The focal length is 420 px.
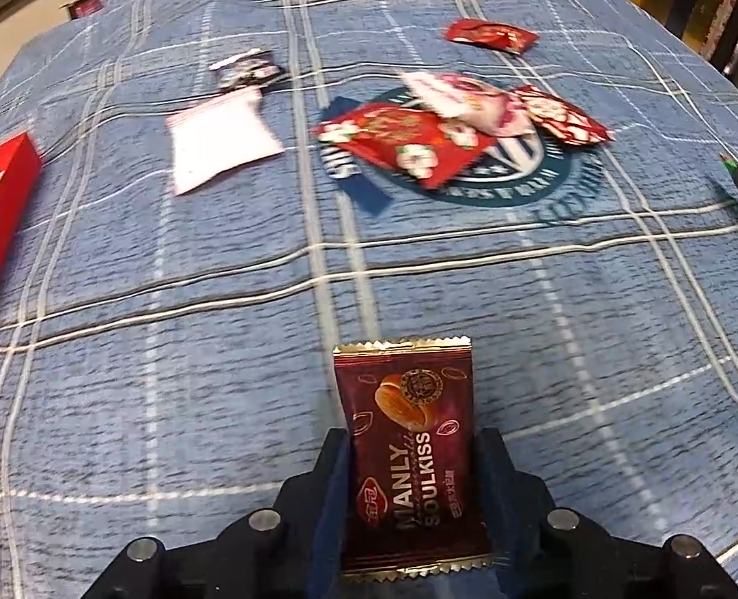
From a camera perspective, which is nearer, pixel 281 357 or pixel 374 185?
pixel 281 357

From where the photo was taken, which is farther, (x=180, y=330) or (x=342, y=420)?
(x=180, y=330)

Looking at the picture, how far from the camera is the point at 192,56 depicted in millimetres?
265

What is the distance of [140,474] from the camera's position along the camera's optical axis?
120 millimetres

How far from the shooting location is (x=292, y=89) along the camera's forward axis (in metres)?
0.240

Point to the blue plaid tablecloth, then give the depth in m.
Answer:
(570, 308), 0.151 m

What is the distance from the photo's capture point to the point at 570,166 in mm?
199

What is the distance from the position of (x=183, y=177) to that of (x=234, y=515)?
160 millimetres

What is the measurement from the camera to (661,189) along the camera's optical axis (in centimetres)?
19.3

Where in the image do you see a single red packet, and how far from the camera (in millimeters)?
(491, 35), 274 millimeters

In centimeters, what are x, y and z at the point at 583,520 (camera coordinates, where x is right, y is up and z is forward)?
(4.2, -4.4, 6.8)

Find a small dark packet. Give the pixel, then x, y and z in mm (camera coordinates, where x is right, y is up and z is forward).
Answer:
(249, 69), at (-81, 151, 238)

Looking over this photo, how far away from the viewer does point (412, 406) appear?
10.9 cm

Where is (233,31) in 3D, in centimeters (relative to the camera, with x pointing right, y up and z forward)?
(-11.2, 21.3, 27.3)

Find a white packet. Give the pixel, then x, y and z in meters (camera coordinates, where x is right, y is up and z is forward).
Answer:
[222, 140], at (-0.078, 0.084, 0.202)

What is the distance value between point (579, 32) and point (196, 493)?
44.2 cm

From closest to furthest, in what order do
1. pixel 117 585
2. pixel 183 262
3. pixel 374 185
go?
1. pixel 117 585
2. pixel 183 262
3. pixel 374 185

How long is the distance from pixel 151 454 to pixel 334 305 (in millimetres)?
85

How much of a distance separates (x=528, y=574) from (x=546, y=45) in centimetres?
37.7

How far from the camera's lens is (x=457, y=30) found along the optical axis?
292 millimetres

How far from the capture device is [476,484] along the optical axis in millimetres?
104
